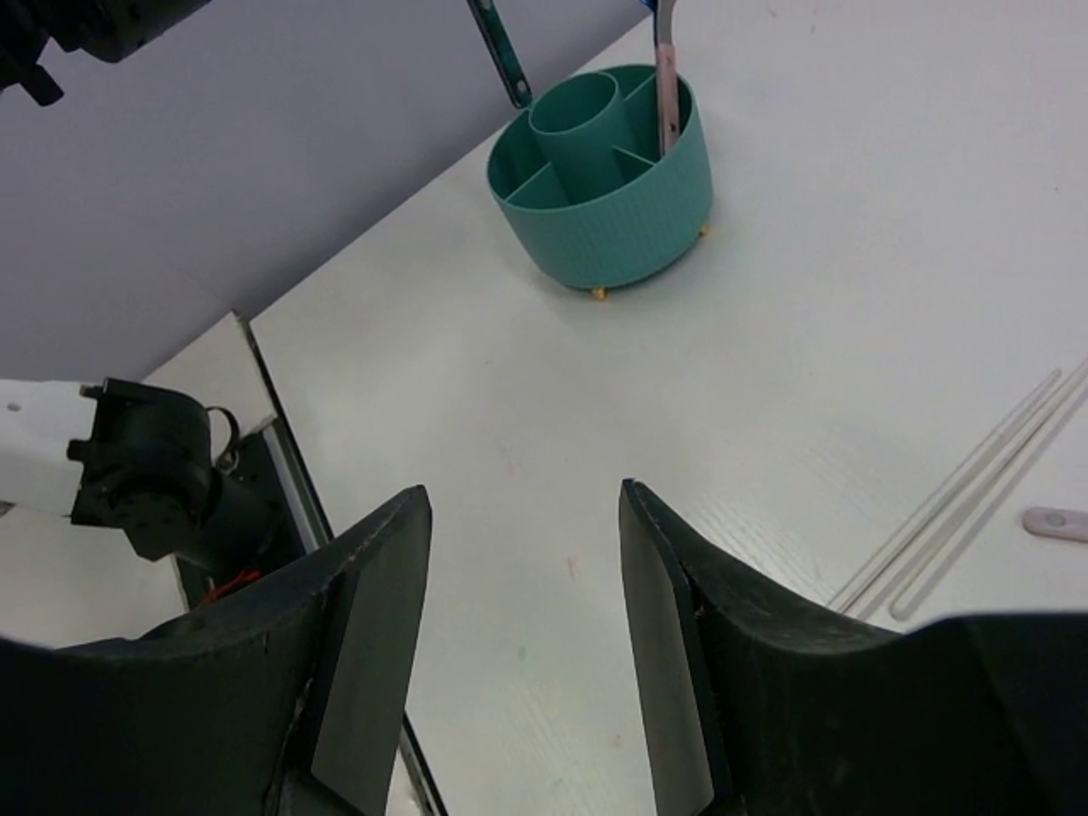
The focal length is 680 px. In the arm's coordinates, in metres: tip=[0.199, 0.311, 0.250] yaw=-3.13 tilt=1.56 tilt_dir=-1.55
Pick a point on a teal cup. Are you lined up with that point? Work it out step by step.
Teal cup: at (602, 208)
Spot straight below the gripper: (717, 733)
Offset right in the image ~ -0.005 m
Offset up in the image ~ 0.270 m
Image right, in the arm's axes = (cos(yaw), sin(yaw)) = (cos(-3.13), sin(-3.13)) = (-1.000, -0.012)
Image up, in the arm's axes = (-sin(yaw), cos(yaw)) = (0.012, -1.000)
Move = offset right * image right + offset up * image up = -0.005 * (-1.000, -0.012) + 0.270 * (0.012, -1.000) = (0.008, -0.270) m
New position = tip + move = (0.199, 0.311) + (0.008, -0.270) = (0.207, 0.041) m
Length of the move = sqrt(0.008**2 + (-0.270)**2) = 0.270 m
Lined up (within 0.02 m)? 0.270 >= 0.02, so no
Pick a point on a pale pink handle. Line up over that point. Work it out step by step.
Pale pink handle: at (667, 51)
Spot straight below the gripper: (717, 733)
Offset right in the image ~ 0.054 m, after correcting for the viewing angle (in raw pixels, the point is left of the landing spot)
Offset up in the image ~ 0.379 m
Image right, in the arm's axes = (cos(yaw), sin(yaw)) = (cos(-3.13), sin(-3.13)) = (-1.000, -0.012)
Image up, in the arm's axes = (-sin(yaw), cos(yaw)) = (0.012, -1.000)
Move = offset right * image right + offset up * image up = 0.054 * (-1.000, -0.012) + 0.379 * (0.012, -1.000) = (-0.049, -0.380) m
New position = tip + move = (0.199, 0.311) + (-0.049, -0.380) = (0.150, -0.069) m
Length of the move = sqrt((-0.049)**2 + (-0.380)**2) = 0.383 m
Lined up already (within 0.02 m)? 0.383 >= 0.02, so no
